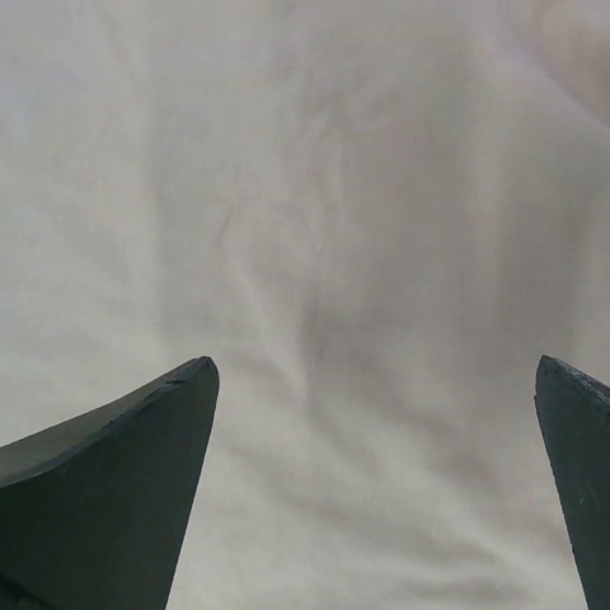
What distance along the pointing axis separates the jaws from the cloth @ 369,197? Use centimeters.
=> Still 7.3cm.
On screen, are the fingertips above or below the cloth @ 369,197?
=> The fingertips appear below the cloth @ 369,197 in the picture.
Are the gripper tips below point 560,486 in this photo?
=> No.
